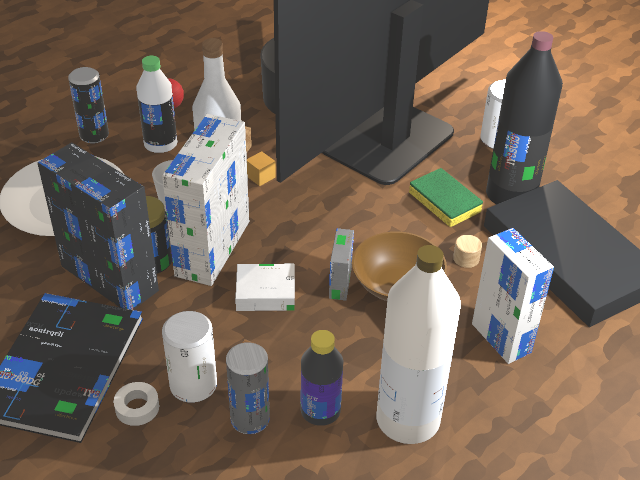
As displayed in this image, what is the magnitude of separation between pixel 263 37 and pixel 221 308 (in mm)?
777

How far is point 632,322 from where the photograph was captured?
1447mm

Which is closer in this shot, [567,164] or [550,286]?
[550,286]

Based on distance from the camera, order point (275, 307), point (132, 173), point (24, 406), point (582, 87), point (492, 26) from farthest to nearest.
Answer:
1. point (492, 26)
2. point (582, 87)
3. point (132, 173)
4. point (275, 307)
5. point (24, 406)

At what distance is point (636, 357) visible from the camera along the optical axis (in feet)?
4.582

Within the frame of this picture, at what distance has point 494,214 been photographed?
1.559 metres

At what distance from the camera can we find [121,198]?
4.307 feet

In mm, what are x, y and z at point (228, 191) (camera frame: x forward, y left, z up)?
(1457, 139, 74)

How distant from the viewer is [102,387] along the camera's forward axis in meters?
1.319

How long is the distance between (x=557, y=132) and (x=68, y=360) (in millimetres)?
986

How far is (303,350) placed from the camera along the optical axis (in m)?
1.395

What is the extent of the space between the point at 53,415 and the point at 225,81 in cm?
56.1

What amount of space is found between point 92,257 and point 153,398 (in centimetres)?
24.7

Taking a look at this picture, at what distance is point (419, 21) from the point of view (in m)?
1.590

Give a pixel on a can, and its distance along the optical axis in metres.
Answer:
[88, 104], 1.680 metres

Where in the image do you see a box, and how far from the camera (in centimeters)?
(207, 198), 137.5 centimeters

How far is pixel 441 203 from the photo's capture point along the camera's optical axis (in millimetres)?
1602

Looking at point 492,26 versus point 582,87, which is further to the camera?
point 492,26

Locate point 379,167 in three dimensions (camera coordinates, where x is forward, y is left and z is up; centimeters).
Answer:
(169.1, -10.5, 12.8)
